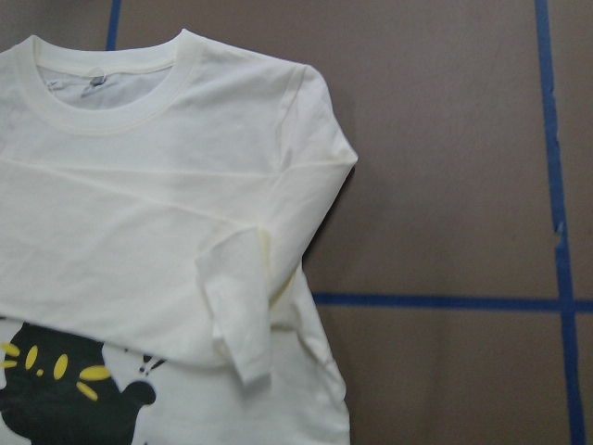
Point <135, 409>: more than 600 mm from the lens or not?
No
point <444, 392> or point <26, 102> nearer to camera
Answer in a sentence.
Out of point <444, 392> and point <26, 102>, closest to the camera is point <444, 392>.
Along the viewing direction, how far away is point <75, 173>? Answer in a sentence.
Measured from the camera, point <75, 173> is 405 mm away.
How far away from the viewer does point <441, 336> sit? Answer in a sentence.
Looking through the camera, point <441, 336> is about 326 mm away.
